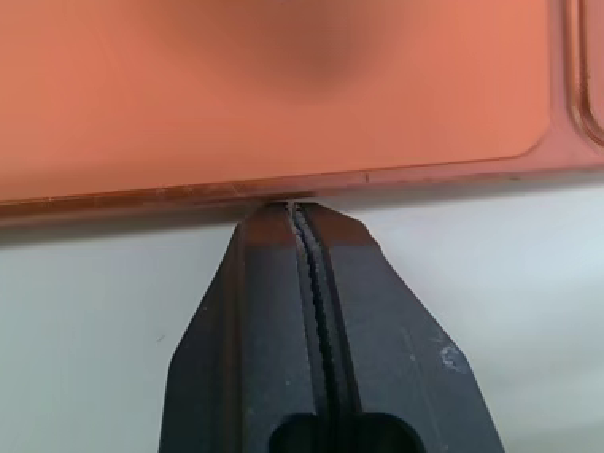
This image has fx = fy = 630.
Q1. Tell me if the spot at pixel [568, 85] is farther away than the spot at pixel [201, 382]. (yes/no)
A1. Yes.

Q2. is the camera less than 0.2 m away from the spot at pixel [11, 129]
(yes/no)
A2. Yes.

Q3. So how far away from us is the spot at pixel [463, 164] in this picture?
A3. 0.100 m.

Q4. What depth does the camera see the spot at pixel [463, 191] at?
A4. 0.111 m.

Q5. Is the spot at pixel [531, 5] farther from the camera than the spot at pixel [123, 185]? (yes/no)
A5. Yes.

Q6. what is distance between the spot at pixel [568, 85] and the spot at pixel [463, 164]
A6. 0.028 m.

